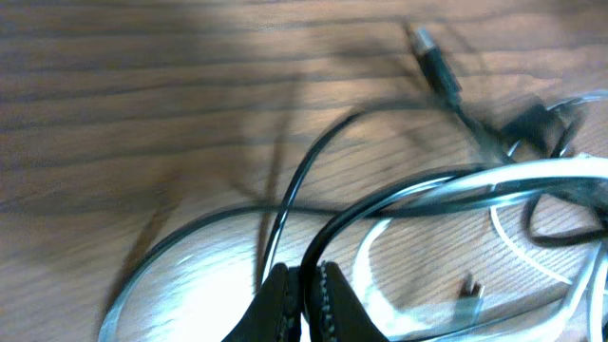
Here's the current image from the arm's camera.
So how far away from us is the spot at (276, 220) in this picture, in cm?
14.4 cm
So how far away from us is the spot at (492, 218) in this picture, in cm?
19.9 cm
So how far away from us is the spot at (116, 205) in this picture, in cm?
12.0 cm
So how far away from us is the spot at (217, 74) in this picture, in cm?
13.4 cm
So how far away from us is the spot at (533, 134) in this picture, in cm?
21.3 cm
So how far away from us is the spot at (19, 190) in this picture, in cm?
10.9 cm
